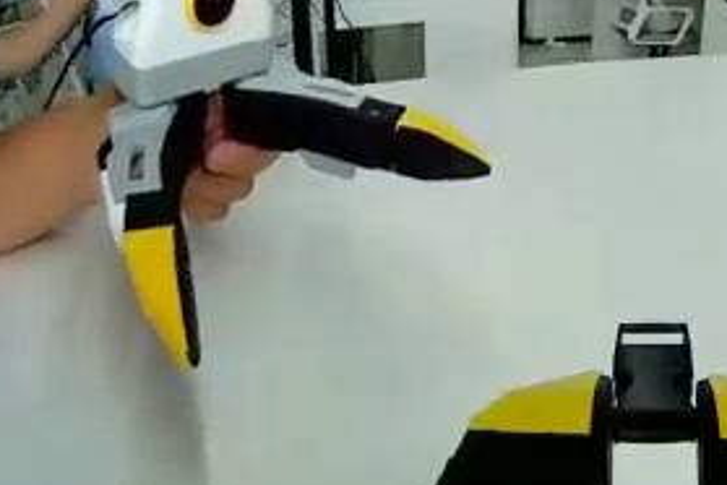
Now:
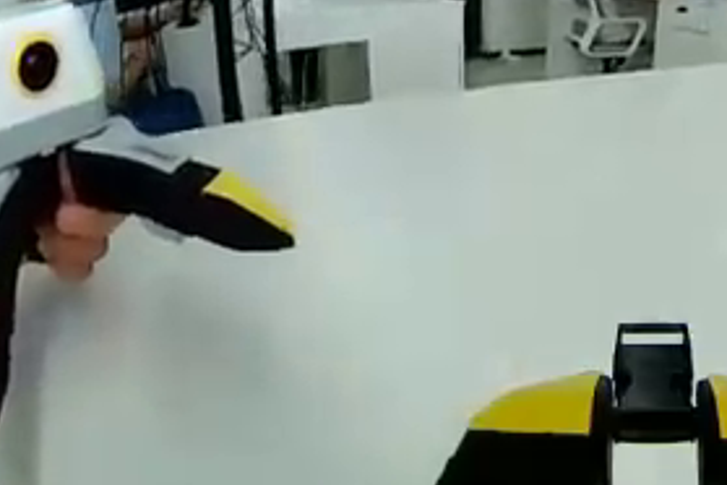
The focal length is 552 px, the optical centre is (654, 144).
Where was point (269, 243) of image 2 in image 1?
[463, 172]
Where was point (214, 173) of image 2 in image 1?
[399, 109]
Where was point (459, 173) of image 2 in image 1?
[578, 136]
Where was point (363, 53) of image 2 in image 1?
[419, 34]
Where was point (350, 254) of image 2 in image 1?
[498, 201]
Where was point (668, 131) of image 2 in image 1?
out of view
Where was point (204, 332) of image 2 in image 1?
[366, 270]
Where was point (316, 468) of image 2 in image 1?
[524, 377]
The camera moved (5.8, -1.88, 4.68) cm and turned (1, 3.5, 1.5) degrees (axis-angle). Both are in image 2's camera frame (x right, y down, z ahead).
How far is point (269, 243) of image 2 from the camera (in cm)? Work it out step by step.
Match in image 1: (463, 172)
Lens distortion: too large to triangulate
Estimated depth ≈ 19.3 cm
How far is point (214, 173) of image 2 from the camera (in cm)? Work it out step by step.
Match in image 1: (399, 109)
Lens distortion: too large to triangulate
Estimated depth ≈ 18.7 cm
